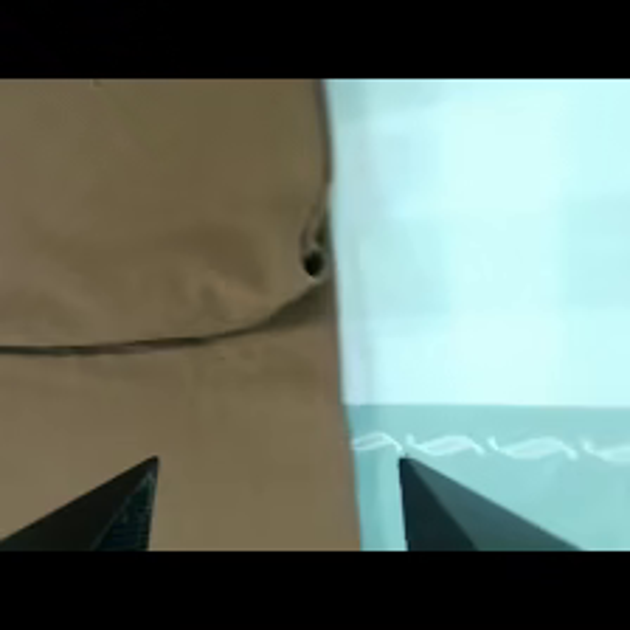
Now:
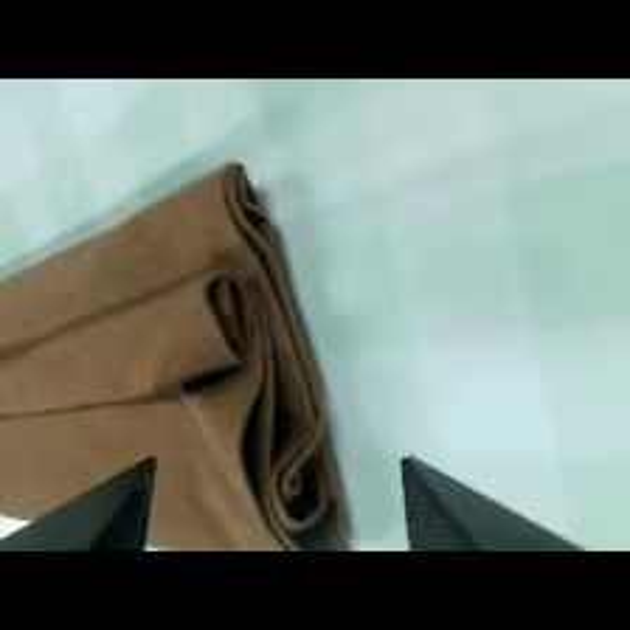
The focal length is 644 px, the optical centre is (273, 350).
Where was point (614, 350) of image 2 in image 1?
out of view
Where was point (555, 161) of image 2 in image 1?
out of view
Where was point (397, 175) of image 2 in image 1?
out of view
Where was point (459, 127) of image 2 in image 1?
out of view
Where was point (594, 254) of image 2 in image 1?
out of view
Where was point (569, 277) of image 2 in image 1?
out of view
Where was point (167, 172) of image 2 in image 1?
out of view
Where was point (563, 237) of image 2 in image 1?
out of view
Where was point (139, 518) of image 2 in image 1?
on the gripper
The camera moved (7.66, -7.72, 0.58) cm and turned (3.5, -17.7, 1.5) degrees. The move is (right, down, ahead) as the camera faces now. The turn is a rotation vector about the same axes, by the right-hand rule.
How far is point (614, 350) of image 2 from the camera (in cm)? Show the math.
In image 1: out of view, so can't triangulate
Depth: about 18.1 cm
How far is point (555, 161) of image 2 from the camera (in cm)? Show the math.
In image 1: out of view, so can't triangulate
Depth: about 17.6 cm
